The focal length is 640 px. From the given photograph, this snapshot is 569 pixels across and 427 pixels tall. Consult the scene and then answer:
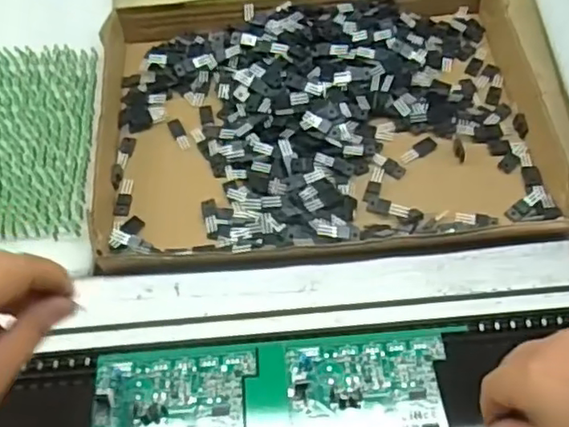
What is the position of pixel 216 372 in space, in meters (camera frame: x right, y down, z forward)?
(-0.040, 0.093, 0.370)

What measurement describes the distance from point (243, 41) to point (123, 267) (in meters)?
0.211

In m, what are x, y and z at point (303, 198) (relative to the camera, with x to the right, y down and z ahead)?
(0.013, -0.010, 0.429)

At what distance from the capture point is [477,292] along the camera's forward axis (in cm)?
38.6

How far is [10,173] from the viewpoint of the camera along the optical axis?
0.454 meters

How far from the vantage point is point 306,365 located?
0.371 meters

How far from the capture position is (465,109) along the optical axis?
47.8cm

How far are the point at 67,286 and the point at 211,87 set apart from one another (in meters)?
0.240

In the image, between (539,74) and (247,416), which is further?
(539,74)

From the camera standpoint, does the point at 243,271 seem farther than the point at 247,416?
Yes

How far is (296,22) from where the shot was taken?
0.501m

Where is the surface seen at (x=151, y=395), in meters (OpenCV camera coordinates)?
(-0.076, 0.104, 0.362)

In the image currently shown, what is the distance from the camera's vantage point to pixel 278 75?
48.2 cm

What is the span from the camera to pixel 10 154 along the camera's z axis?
1.522 ft

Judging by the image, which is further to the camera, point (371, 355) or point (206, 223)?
point (206, 223)

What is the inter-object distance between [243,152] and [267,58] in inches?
3.35

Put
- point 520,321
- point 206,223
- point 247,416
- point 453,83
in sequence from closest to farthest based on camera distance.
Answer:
point 247,416, point 520,321, point 206,223, point 453,83

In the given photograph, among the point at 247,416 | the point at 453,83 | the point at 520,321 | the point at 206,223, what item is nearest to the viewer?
the point at 247,416

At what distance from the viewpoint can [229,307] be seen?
385 mm

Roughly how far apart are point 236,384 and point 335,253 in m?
0.097

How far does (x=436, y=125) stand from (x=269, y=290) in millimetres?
184

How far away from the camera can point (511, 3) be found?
0.506 metres

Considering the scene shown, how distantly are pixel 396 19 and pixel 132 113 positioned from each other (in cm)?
22.3
